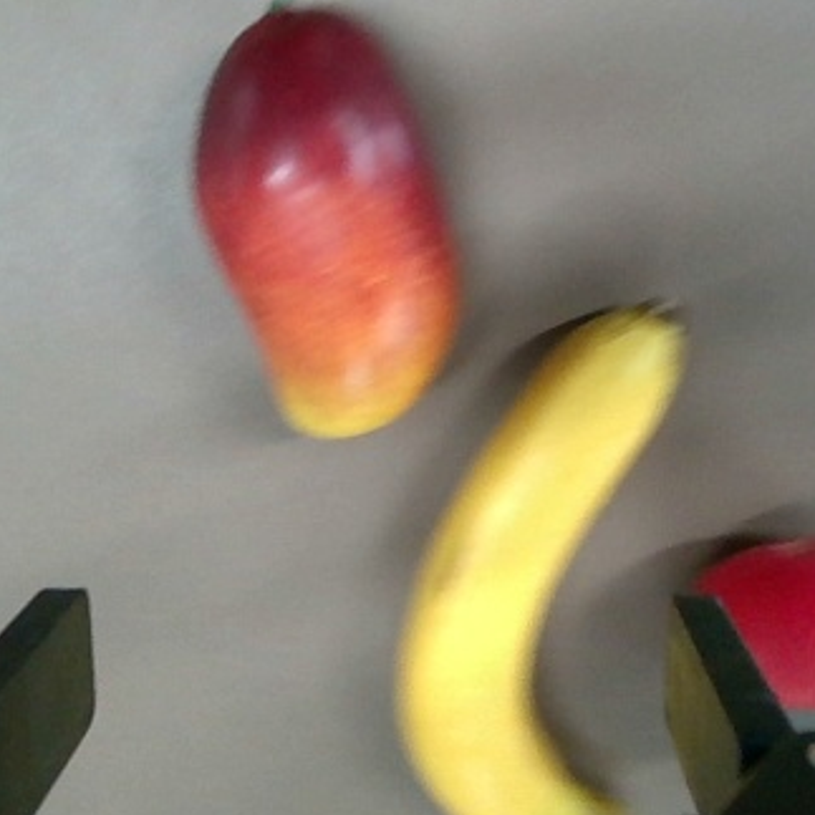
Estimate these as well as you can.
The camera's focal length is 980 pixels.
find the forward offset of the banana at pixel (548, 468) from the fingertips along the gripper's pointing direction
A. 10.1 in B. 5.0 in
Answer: B
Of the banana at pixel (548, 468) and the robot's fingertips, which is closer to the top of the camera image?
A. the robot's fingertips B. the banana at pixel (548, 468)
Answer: B
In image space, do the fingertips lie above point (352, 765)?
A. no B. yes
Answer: B
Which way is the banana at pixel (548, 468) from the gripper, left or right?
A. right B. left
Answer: A
